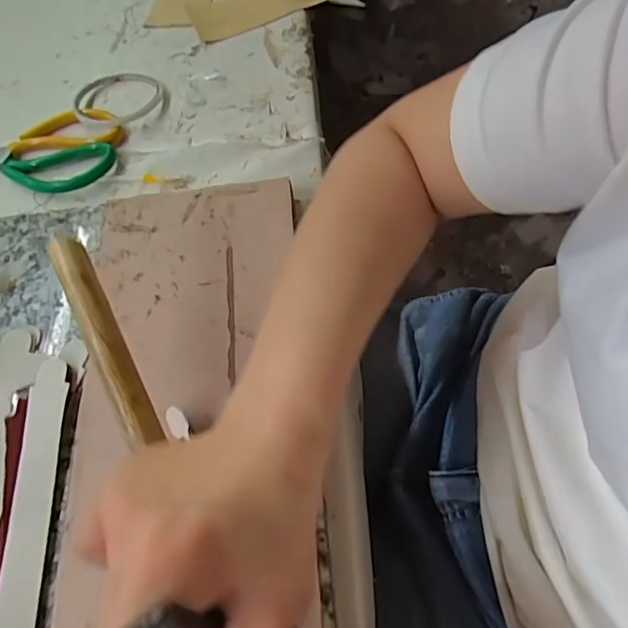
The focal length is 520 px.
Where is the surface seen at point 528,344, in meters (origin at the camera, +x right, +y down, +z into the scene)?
(0.136, 0.019, 0.328)

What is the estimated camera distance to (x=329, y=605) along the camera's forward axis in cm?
27.6

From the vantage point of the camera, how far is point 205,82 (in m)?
0.53

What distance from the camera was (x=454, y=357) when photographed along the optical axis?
0.41 meters

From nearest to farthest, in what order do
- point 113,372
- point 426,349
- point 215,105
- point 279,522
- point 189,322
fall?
1. point 279,522
2. point 113,372
3. point 189,322
4. point 426,349
5. point 215,105

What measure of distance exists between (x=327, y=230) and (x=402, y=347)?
0.18 m

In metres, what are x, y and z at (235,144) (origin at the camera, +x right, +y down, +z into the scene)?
(-0.073, -0.157, 0.479)

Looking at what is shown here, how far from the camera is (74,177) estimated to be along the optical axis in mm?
464

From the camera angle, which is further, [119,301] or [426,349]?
[426,349]

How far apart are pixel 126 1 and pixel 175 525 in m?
0.68

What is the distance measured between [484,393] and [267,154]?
0.28 m

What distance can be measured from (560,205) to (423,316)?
0.20 meters

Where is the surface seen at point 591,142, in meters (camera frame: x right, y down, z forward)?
(0.117, -0.072, 0.218)

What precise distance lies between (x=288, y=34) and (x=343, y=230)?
14.65 inches

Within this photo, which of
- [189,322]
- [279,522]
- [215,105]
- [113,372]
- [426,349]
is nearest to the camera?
[279,522]

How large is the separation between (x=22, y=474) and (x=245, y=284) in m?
0.18

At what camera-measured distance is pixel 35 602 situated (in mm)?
287

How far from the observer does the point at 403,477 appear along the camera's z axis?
389 millimetres

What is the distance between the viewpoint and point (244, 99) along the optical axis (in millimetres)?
510

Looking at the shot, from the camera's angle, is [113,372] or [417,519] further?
[417,519]

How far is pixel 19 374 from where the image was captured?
13.64 inches

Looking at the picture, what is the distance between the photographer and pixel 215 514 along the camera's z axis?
17.8 cm

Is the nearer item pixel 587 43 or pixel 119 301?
pixel 587 43
